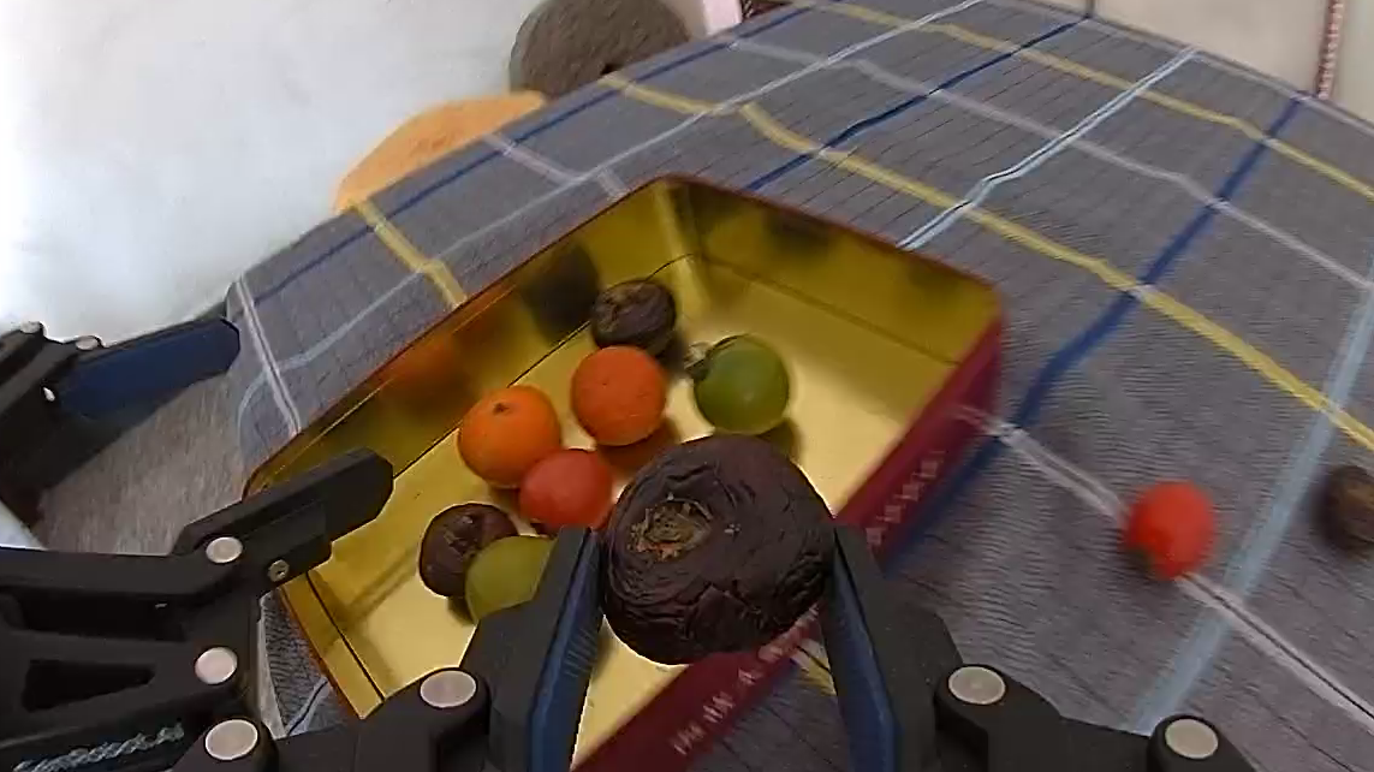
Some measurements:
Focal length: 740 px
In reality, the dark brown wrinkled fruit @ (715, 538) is 3.5 centimetres wide.
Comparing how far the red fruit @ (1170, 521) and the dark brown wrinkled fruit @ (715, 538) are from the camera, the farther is the red fruit.
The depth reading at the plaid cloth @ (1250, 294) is 27.6 centimetres.
